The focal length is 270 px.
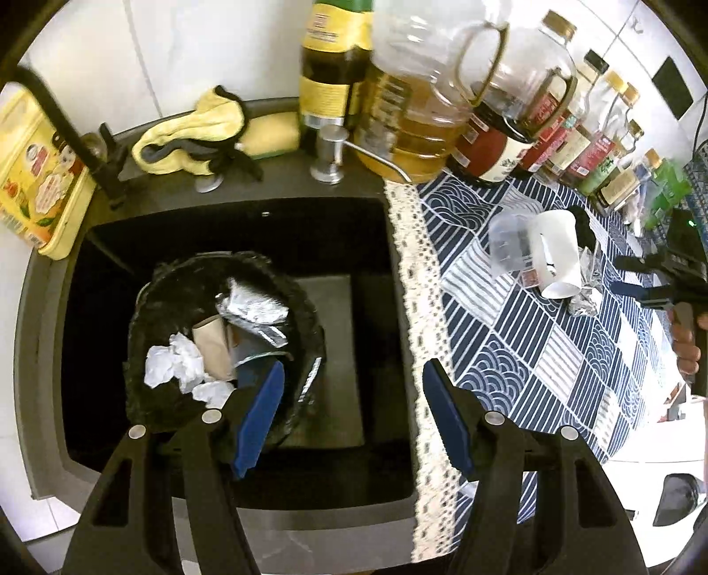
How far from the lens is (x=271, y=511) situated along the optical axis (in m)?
0.170

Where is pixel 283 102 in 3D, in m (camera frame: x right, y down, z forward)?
(-0.090, -0.242, 0.271)

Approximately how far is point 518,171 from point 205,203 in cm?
41.9

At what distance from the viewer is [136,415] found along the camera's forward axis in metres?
0.216

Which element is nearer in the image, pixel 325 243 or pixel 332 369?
pixel 325 243

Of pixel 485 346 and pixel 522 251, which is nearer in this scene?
pixel 485 346

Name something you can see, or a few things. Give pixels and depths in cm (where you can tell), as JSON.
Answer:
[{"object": "crowded glass bottles", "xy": [553, 120]}, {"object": "cardboard tube", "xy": [213, 350], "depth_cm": 33.3}, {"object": "black-lined bin", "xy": [310, 319], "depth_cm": 27.2}, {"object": "black sink", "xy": [310, 230], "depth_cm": 31.9}, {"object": "clear plastic cup", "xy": [509, 246]}]

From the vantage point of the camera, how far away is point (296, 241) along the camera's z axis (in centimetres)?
33.7

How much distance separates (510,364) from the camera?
239 millimetres

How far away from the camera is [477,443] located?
0.067 meters

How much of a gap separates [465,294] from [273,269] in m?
0.205

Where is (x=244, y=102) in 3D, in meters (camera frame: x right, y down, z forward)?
(-0.142, -0.248, 0.266)

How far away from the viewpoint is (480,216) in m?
0.289

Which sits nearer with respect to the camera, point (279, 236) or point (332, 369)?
point (279, 236)

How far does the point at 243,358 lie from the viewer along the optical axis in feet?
1.011

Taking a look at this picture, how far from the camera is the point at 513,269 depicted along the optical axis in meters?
0.276

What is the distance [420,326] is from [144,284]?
1.434ft

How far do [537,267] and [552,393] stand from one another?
14.4 centimetres
